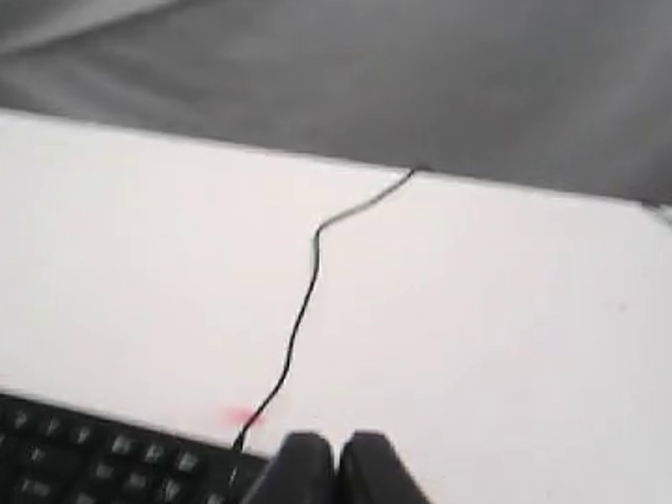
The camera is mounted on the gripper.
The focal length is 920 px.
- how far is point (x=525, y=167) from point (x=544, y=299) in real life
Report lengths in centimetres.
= 72.1
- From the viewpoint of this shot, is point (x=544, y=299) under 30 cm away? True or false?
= false
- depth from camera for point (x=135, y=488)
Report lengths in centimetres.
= 45.9
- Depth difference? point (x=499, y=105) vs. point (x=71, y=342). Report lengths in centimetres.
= 67.3
